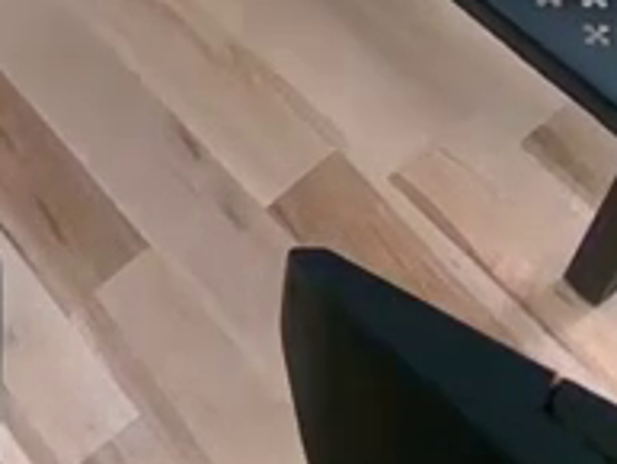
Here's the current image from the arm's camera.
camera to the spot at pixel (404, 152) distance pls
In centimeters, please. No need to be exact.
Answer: 43 centimeters
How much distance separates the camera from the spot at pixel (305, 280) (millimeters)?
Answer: 103 millimeters
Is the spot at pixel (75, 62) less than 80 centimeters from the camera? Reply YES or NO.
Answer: YES
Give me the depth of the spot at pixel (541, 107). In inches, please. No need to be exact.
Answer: 17 inches
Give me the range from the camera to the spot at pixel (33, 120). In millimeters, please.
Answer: 436 millimeters
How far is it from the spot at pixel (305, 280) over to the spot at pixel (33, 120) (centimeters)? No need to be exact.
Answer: 36 centimeters
